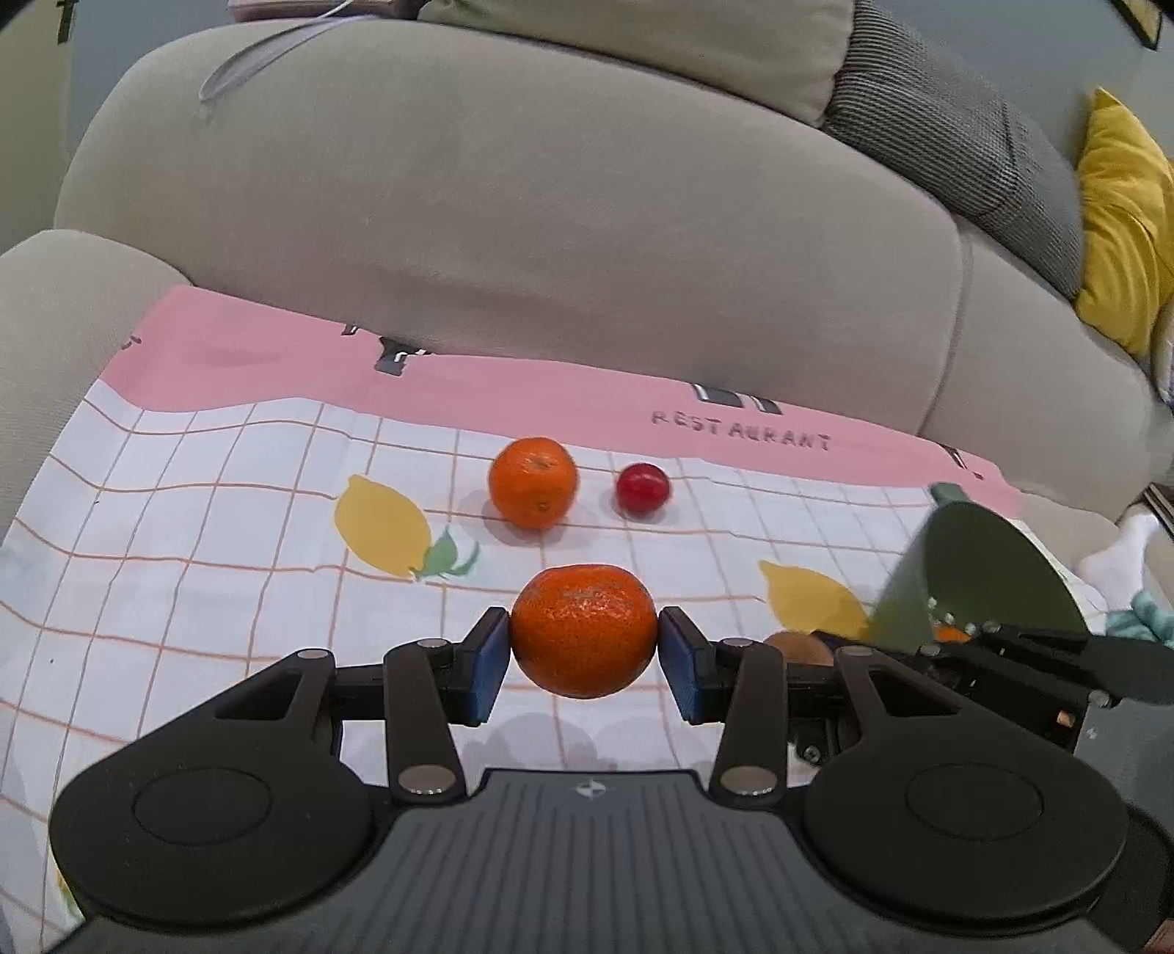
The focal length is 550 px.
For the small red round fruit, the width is 3.1 cm.
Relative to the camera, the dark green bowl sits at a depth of 30.1 cm.
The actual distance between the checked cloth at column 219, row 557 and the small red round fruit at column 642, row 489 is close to 23.0 cm.
